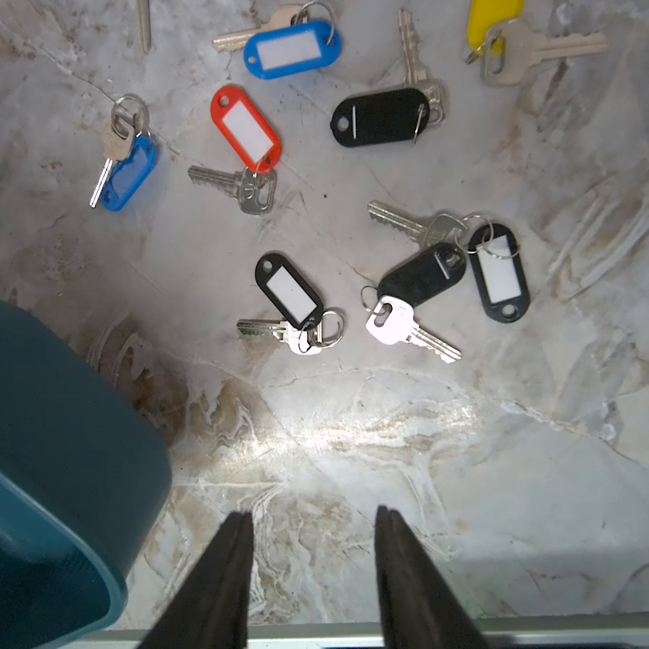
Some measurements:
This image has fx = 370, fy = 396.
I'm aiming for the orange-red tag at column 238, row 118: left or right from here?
left
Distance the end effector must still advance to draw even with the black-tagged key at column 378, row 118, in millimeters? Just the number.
142
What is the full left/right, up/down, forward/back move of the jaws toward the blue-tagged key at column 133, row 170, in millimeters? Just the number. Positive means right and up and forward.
-108, 68, 163
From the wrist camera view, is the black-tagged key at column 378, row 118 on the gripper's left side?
No.
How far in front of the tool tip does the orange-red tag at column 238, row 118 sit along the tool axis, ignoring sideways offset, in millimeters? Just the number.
158
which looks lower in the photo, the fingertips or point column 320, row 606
Point column 320, row 606.
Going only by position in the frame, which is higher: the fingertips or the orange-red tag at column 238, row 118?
The orange-red tag at column 238, row 118.
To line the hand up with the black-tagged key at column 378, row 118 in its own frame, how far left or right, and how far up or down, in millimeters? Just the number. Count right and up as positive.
30, 92
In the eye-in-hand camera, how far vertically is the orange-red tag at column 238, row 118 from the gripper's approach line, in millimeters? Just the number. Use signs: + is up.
92
